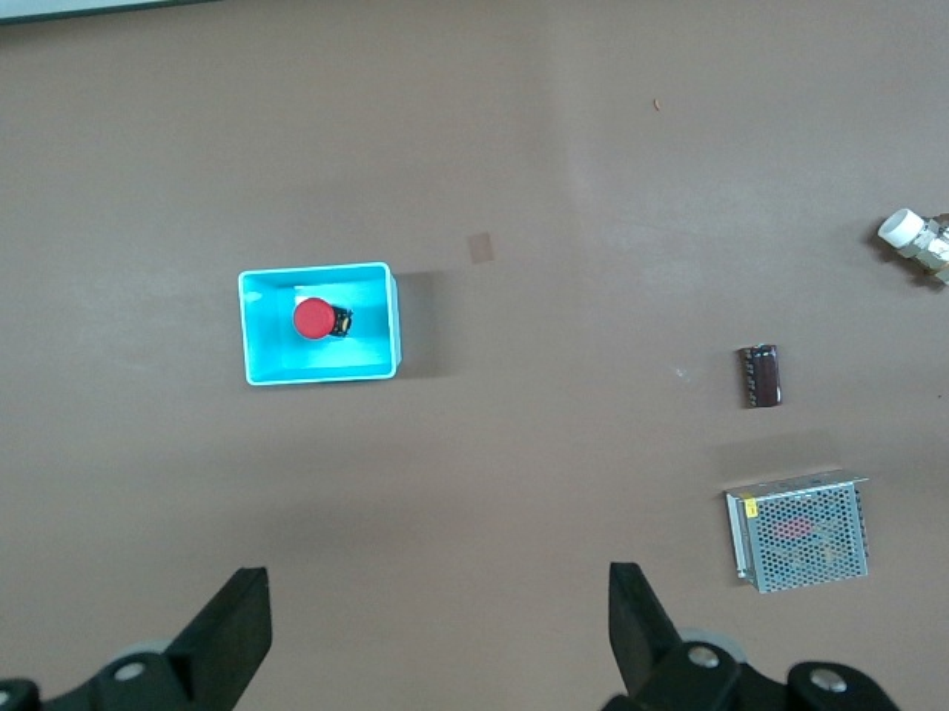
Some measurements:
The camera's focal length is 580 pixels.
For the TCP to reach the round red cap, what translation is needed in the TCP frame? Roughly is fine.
0.14 metres left / 0.07 metres up / 0.37 metres forward
